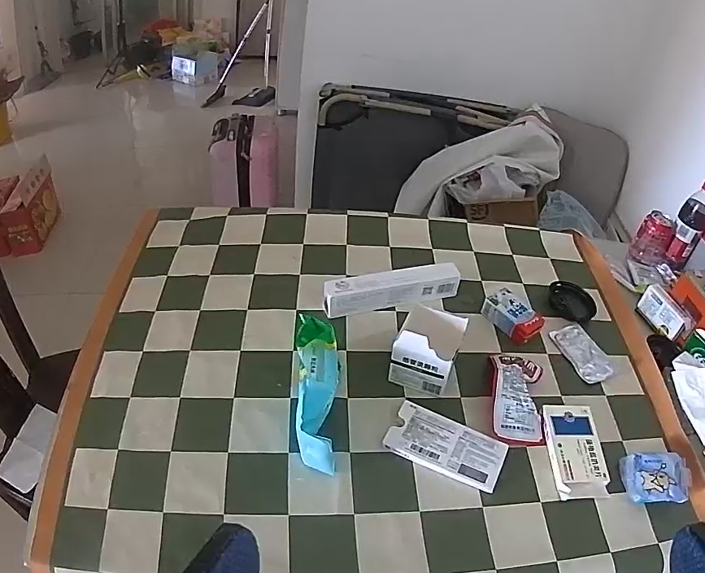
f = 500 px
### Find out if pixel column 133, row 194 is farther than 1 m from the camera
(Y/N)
Y

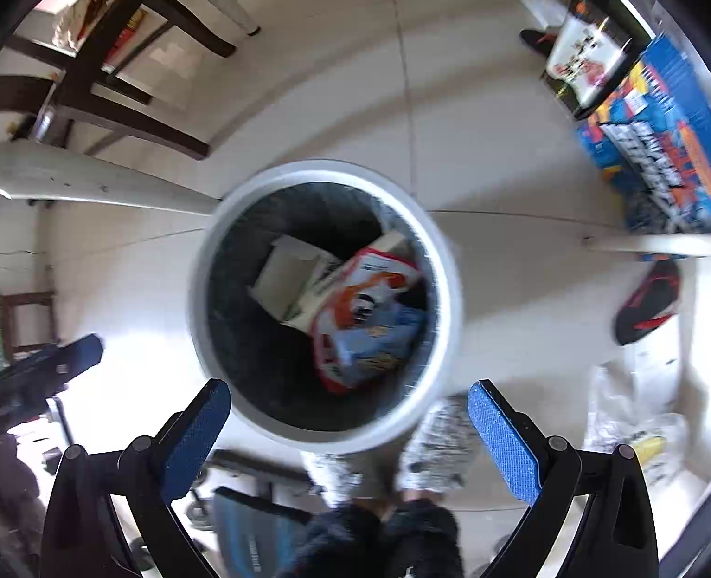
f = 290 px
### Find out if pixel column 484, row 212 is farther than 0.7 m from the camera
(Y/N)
N

